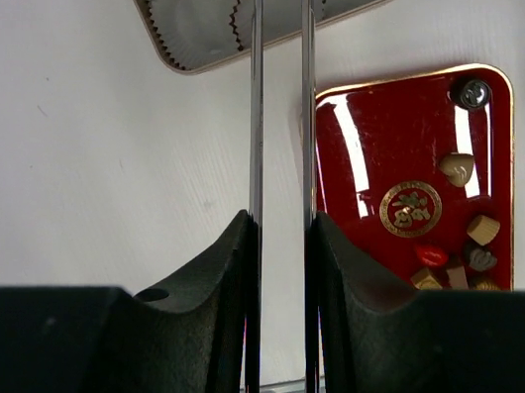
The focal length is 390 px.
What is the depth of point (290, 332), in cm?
39.6
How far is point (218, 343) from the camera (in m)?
0.068
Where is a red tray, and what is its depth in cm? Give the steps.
Position in the image: (385, 132)
Edges: (415, 75), (415, 273)
Apparent size = 273 - 75 = 198 px
Real size ≈ 18.1 cm
Depth = focal length · real size / apparent size = 390 · 18.1 / 198 = 35.7 cm
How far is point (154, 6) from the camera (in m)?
0.272
